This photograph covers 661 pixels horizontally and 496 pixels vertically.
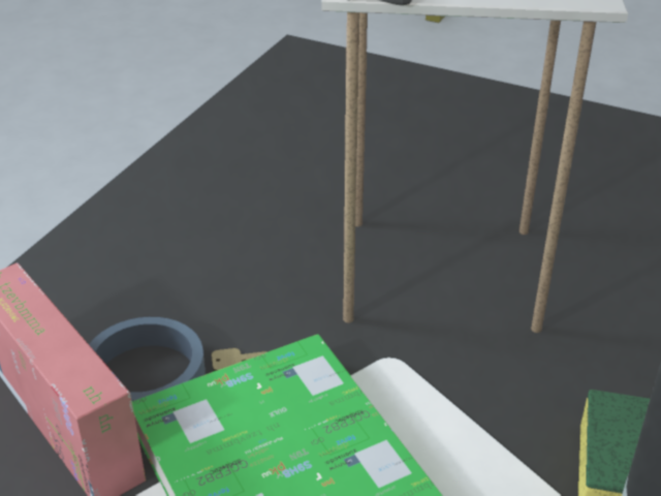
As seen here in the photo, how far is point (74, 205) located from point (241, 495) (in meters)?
1.554

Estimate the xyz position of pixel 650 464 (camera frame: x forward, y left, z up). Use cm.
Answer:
(44.9, -14.9, -10.1)

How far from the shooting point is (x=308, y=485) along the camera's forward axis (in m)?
0.650

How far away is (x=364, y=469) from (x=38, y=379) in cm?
22.8

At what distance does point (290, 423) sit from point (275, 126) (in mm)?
467

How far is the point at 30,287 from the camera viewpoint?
0.720 metres

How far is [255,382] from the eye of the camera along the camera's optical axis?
725 mm

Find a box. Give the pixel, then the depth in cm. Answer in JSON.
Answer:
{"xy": [60, 382], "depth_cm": 64.2}

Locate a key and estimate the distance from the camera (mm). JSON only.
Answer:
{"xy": [230, 358], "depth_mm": 784}

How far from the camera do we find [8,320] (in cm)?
69.1

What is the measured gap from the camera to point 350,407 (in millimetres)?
705

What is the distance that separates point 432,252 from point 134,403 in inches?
12.69

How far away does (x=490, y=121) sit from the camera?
1.091m

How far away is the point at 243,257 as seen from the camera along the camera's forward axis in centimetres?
89.3

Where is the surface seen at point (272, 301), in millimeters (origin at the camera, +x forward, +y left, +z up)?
(845, 51, -46)

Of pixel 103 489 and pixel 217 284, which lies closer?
pixel 103 489

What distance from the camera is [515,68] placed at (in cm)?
260.4

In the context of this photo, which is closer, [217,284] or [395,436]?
[395,436]

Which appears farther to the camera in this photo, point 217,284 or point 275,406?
point 217,284
